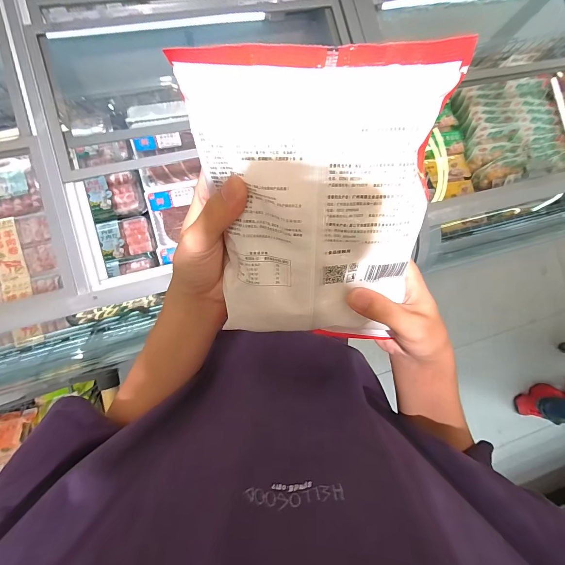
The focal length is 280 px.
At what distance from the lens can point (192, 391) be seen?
30.7cm

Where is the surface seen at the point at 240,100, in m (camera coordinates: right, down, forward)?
(-0.025, -0.108, 0.170)

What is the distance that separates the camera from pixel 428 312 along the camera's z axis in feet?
0.82

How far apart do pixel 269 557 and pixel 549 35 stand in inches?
66.15

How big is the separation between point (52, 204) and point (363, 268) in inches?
24.89

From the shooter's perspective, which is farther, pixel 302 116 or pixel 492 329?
pixel 492 329

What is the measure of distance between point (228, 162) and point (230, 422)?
0.21 meters

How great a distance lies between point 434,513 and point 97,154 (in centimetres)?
104.5

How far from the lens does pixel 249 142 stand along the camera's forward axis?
0.17 m

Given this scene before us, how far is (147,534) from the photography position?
0.18 metres

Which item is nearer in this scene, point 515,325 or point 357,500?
point 357,500

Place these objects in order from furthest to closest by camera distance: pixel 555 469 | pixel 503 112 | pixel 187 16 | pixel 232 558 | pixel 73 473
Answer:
1. pixel 555 469
2. pixel 503 112
3. pixel 187 16
4. pixel 73 473
5. pixel 232 558

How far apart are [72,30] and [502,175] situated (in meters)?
1.38

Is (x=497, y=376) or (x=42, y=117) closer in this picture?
(x=42, y=117)

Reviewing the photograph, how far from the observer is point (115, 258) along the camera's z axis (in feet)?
2.61

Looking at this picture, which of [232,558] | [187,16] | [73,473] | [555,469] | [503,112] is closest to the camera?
[232,558]

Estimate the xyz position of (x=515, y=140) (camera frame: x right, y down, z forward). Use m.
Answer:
(0.917, -0.560, 1.120)

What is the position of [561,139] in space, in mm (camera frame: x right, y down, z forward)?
(1143, -585, 1166)

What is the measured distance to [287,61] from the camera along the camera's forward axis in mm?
162

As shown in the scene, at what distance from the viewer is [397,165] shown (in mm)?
173

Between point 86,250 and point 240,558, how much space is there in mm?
604

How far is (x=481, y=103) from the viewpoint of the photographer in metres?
1.12

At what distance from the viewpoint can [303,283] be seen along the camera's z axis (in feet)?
0.72
